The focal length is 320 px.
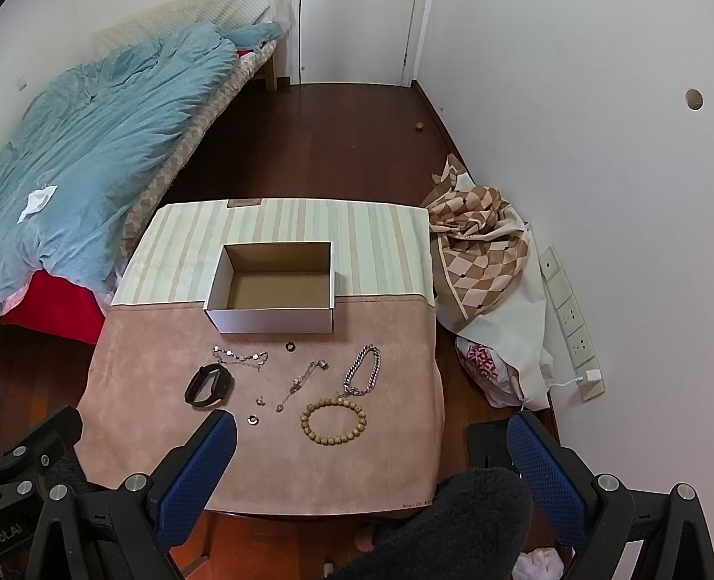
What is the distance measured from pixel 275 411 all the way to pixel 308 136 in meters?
1.610

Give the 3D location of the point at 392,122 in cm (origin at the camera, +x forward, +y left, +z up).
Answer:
(180.5, -20.6, 104.0)

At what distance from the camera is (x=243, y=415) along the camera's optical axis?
40.0 centimetres

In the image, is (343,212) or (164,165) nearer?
(343,212)

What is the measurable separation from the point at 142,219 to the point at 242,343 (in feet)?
1.627

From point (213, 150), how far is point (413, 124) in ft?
3.918

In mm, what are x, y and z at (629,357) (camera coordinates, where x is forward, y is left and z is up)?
(507, -593, -131)

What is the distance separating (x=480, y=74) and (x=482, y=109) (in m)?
0.183

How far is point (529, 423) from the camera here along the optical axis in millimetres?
92

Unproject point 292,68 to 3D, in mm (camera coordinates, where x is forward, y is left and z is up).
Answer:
(2048, 514, 1729)

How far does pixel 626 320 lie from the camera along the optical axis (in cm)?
52.8

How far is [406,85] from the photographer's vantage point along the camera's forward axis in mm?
2233

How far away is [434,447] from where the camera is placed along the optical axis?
0.394 metres

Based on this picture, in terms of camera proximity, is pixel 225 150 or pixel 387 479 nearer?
pixel 387 479

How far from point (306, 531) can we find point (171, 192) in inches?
59.60

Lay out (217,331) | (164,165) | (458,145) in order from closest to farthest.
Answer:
(217,331) < (164,165) < (458,145)

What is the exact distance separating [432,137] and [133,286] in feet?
5.700

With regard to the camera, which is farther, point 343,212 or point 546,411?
point 546,411

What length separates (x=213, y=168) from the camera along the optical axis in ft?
4.780

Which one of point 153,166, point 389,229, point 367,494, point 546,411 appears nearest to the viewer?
point 367,494

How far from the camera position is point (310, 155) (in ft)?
5.028

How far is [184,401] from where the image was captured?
1.321 ft

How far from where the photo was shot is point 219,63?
1.006 metres
